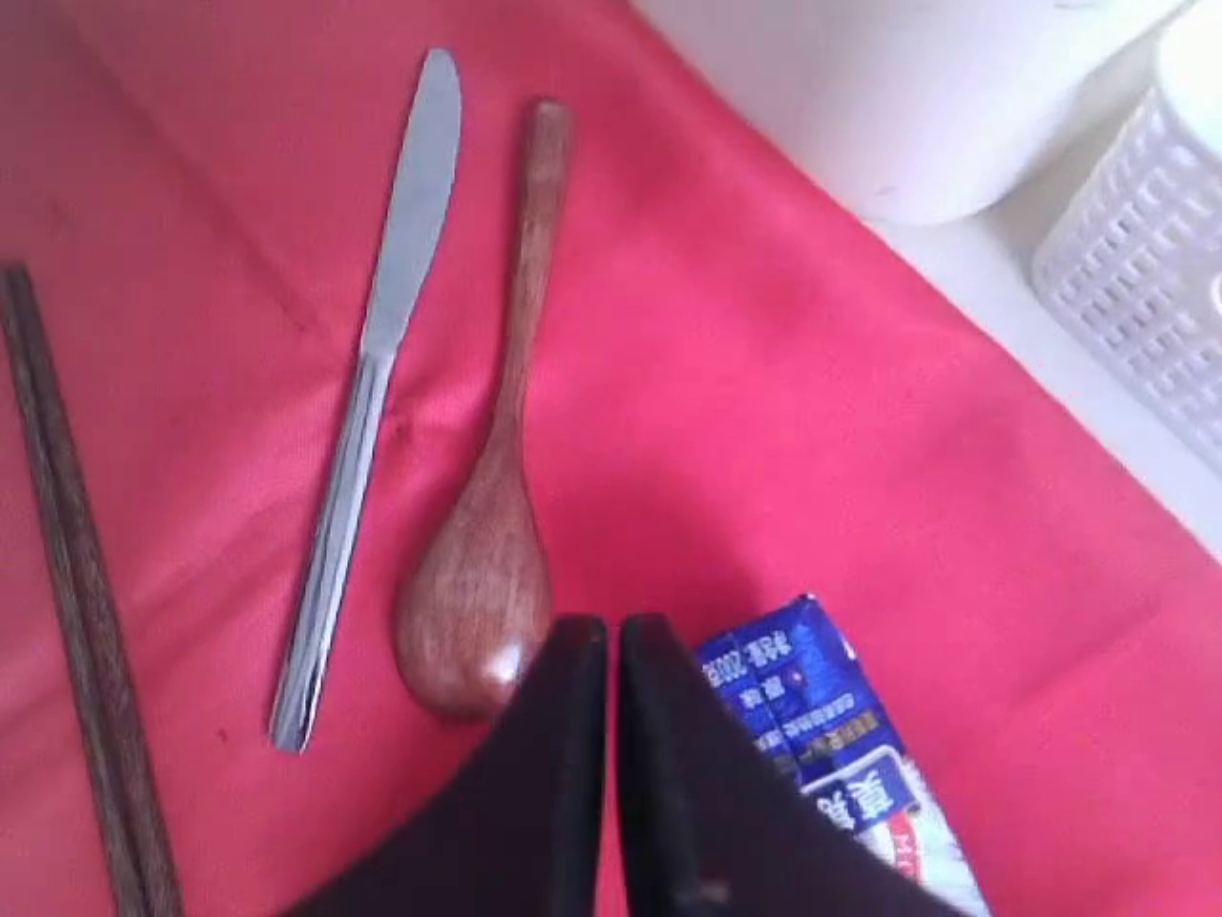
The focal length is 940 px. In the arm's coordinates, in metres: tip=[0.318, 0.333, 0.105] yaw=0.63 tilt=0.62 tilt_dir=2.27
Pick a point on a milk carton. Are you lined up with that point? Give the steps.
Milk carton: at (841, 746)
Where the gripper would land if it went straight down: (616, 672)
Error right in the image ~ 0.046 m
Error up in the image ~ -0.012 m
Image right, in the arm's axes = (cos(yaw), sin(yaw)) = (cos(0.63), sin(0.63)) = (0.808, 0.589)
Image up, in the arm's axes = (-sin(yaw), cos(yaw)) = (-0.589, 0.808)
Move = error right * image right + error up * image up = 0.046 * (0.808, 0.589) + (-0.012) * (-0.589, 0.808) = (0.044, 0.017) m
Goal = tip + move = (0.318, 0.333) + (0.044, 0.017) = (0.362, 0.350) m
Length of the move = sqrt(0.044**2 + 0.017**2) = 0.047 m
Lined up (within 0.02 m)? 0.047 >= 0.02, so no
